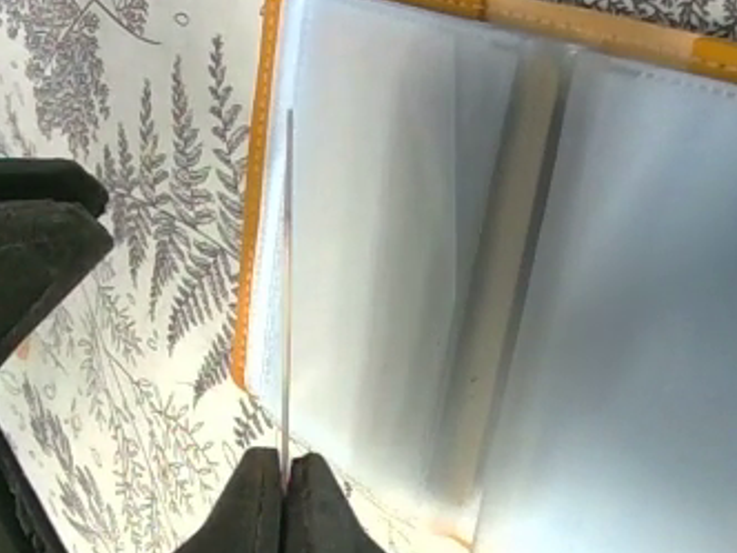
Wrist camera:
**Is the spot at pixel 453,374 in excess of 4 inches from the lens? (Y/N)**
Y

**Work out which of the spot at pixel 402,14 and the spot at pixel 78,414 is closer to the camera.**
the spot at pixel 402,14

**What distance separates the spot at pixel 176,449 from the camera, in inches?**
about 11.2 inches

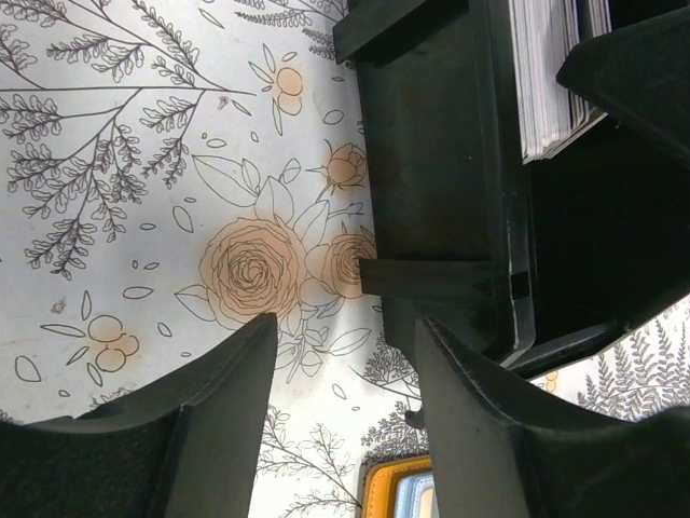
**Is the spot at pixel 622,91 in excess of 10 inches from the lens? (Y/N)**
N

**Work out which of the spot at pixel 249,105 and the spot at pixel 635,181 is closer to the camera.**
the spot at pixel 249,105

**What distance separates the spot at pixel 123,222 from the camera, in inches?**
about 5.8 inches

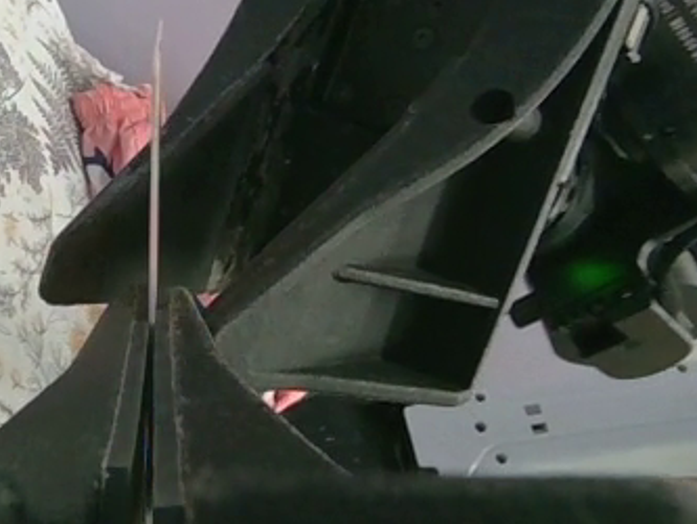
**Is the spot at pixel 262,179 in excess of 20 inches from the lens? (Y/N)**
N

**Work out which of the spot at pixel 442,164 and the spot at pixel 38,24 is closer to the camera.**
the spot at pixel 442,164

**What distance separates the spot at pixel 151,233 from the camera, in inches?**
about 6.8 inches

